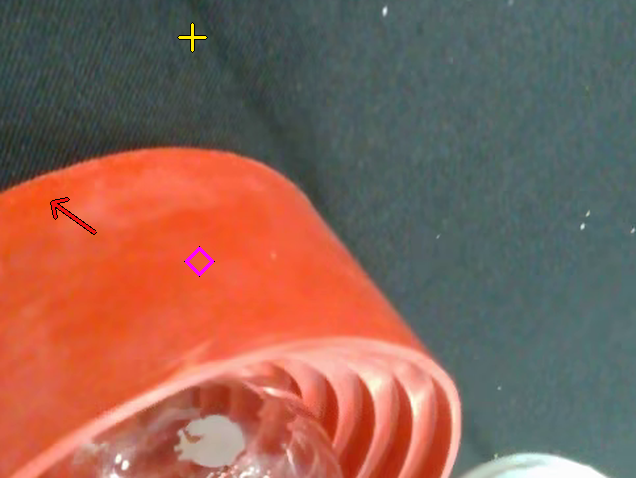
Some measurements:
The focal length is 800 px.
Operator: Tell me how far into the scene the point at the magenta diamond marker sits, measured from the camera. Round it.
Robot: About 12 centimeters.
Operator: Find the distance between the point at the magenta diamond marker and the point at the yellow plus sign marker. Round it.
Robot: About 4 centimeters.
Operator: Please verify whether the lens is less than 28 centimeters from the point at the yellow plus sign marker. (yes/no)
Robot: Yes.
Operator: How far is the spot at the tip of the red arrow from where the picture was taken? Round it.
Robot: About 13 centimeters.
